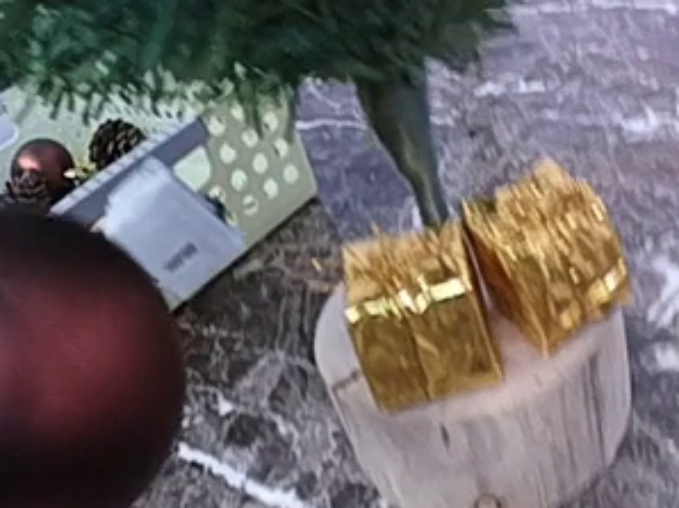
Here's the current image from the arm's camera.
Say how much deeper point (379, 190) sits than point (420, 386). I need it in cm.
20.7
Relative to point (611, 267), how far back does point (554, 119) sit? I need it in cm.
21.1
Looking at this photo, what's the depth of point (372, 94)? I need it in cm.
18.2
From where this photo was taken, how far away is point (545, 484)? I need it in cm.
21.2
